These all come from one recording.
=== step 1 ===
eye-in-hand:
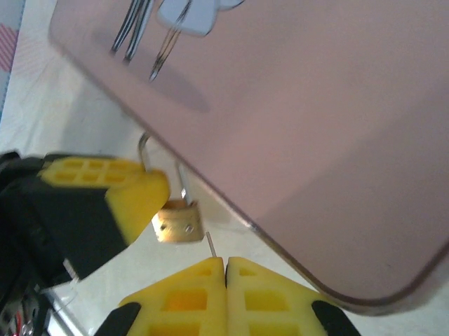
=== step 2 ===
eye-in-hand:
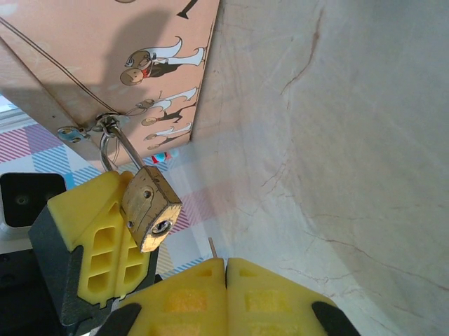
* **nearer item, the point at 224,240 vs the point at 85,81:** The point at 85,81.
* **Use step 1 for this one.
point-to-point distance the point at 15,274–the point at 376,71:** 0.206 m.
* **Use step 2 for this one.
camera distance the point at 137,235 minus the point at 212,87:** -0.030 m.
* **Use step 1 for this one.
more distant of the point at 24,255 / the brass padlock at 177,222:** The brass padlock at 177,222.
